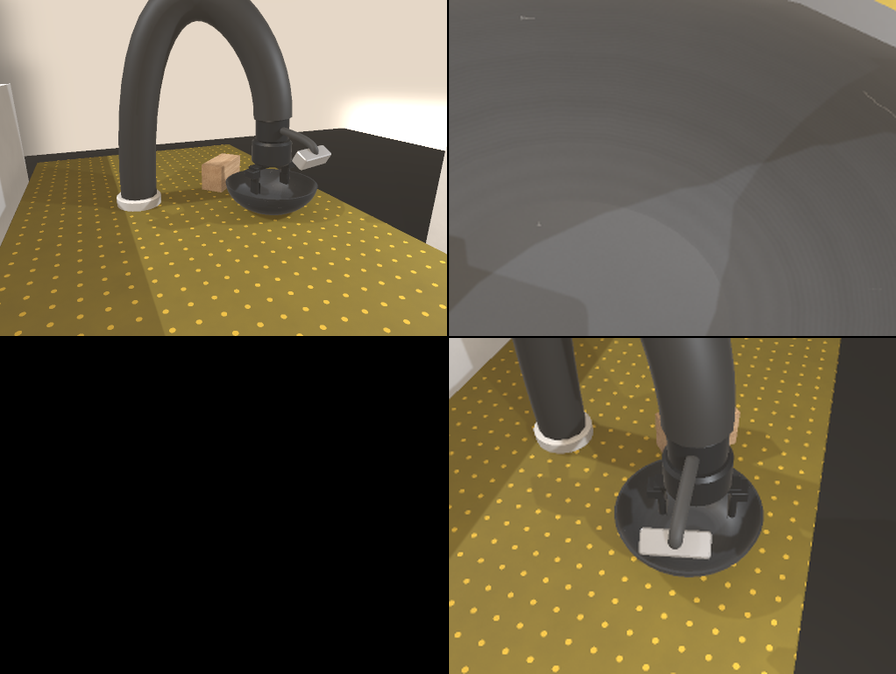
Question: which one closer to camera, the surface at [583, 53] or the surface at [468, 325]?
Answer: the surface at [583, 53]

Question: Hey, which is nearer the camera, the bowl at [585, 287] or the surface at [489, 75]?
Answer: That would be the surface at [489, 75].

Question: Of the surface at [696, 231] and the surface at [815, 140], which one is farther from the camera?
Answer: It would be the surface at [696, 231].

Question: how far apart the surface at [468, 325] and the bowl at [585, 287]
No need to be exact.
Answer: Around 0.03 m, point to point.

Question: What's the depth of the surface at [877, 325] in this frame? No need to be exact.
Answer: About 0.13 m from the camera.

